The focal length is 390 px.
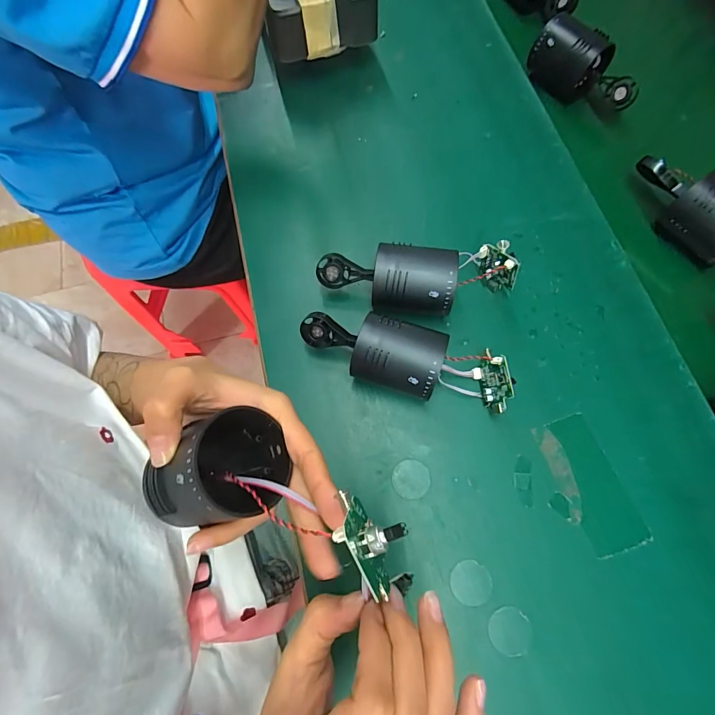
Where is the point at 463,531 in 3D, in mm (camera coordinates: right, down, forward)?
(80, 131, 291)

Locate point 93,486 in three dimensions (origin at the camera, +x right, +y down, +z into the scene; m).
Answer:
(-0.165, 0.081, 0.241)

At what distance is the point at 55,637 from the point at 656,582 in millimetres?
377

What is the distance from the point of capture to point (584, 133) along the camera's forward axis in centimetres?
47.1

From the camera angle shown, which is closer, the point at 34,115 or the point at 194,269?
the point at 34,115

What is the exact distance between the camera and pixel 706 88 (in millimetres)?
853

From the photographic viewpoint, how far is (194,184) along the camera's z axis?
532mm

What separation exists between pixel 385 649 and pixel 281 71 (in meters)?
0.52

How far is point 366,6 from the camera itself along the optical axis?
39.5cm

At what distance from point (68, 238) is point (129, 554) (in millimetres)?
458

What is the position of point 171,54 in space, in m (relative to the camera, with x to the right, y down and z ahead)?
(-0.150, -0.245, 0.311)

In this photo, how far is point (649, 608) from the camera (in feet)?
0.90

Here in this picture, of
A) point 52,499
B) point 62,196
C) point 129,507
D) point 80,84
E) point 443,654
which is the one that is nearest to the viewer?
point 443,654

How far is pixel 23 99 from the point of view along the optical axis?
14.58 inches

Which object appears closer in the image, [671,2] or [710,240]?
[710,240]

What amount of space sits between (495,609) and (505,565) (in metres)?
0.03

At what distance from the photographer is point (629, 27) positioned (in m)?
0.77

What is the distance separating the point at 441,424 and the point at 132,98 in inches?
18.41

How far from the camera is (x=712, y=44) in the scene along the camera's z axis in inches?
30.75

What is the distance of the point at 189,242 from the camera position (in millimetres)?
558

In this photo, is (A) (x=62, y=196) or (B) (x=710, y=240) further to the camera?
(A) (x=62, y=196)

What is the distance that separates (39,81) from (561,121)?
21.74 inches

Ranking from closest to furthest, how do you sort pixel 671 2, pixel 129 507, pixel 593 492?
pixel 129 507 → pixel 593 492 → pixel 671 2
